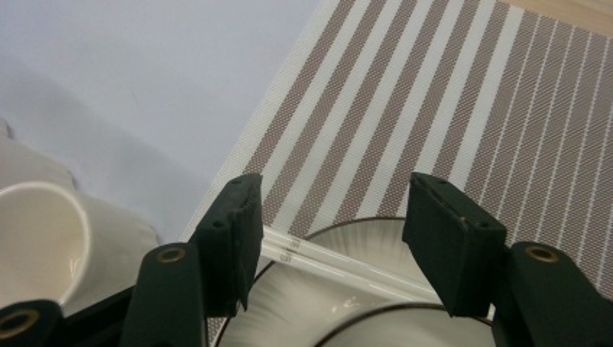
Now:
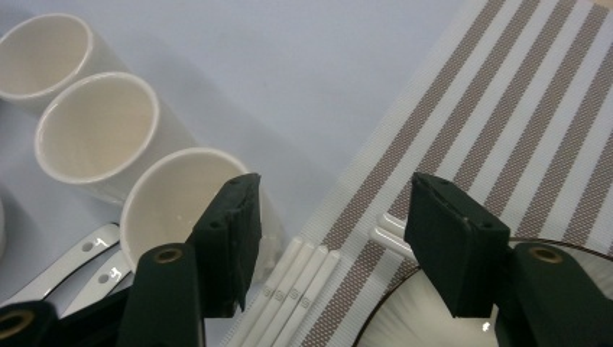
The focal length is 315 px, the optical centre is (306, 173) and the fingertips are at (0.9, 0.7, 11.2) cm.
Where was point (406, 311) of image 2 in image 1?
[274, 301]
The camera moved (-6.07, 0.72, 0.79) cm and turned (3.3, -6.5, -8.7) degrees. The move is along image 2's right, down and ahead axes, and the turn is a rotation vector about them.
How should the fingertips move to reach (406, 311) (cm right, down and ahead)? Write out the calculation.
Same point in image 1: (274, 301)
Lens distortion: small
Without the rotation = (274, 301) rotated by (-3.3, 6.5, 8.7) degrees = (289, 318)
Parallax in x = 289 - 406 = -117 px
Pixels from centre = 289 - 306 = -17 px
Depth = (focal length * move right - pixels from centre * move ahead) / parallax = (315 * (-6.07) - (-17) * 0.79) / (-117) = (-1912.05 - (-13.43)) / (-117) = -1898.62 / (-117) = 16.2 cm
Right of the camera = (x - centre x) * depth / focal length = (406 - 306) * 16.2 / 315 = 5.1 cm
Down from the camera = (y - centre y) * depth / focal length = (311 - 173) * 16.2 / 315 = 7.1 cm
Offset = (right, down, depth) - fingertips = (5.1, 7.1, 16.2) - (0.9, 0.7, 11.2) = (4.2, 6.4, 5.0) cm
Between the fingers? no
